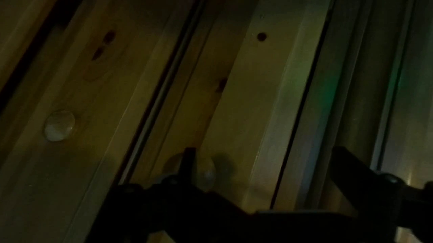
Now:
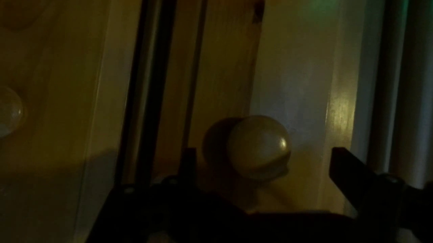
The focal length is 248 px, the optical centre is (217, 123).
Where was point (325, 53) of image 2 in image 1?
[264, 119]
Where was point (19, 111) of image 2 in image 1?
[71, 127]
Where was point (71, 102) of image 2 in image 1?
[101, 128]
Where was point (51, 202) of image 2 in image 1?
[69, 190]
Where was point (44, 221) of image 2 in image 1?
[60, 202]
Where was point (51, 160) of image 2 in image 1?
[78, 162]
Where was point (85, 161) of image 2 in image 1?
[96, 167]
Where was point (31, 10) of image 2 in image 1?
[100, 71]
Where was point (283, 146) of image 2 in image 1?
[209, 177]
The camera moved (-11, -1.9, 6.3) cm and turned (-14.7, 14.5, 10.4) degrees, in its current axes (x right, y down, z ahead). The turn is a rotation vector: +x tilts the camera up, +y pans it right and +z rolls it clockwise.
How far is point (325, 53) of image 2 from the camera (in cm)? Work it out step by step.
Match in image 1: (264, 119)
Lens distortion: small
Corrected for the turn = (264, 119) rotated by (14.7, -14.5, -10.4) degrees = (194, 51)
Shift in x = 194 - 325 = -131 px
Pixels from centre = 194 - 217 = -23 px
Depth = (focal length * move right - pixels from centre * move ahead) / shift = (248 * (-11) - (-23) * 6.3) / (-131) = (-2728 - (-144.9)) / (-131) = -2583.1 / (-131) = 19.7 cm
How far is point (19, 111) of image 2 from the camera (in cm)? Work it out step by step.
Match in image 1: (71, 127)
Lens distortion: small
Corrected for the turn = (71, 127) rotated by (14.7, -14.5, -10.4) degrees = (-37, 96)
Shift in x = -37 - 19 = -56 px
Pixels from centre = -37 - 217 = -254 px
Depth = (focal length * move right - pixels from centre * move ahead) / shift = (248 * (-11) - (-254) * 6.3) / (-56) = (-2728 - (-1600.2)) / (-56) = -1127.8 / (-56) = 20.1 cm
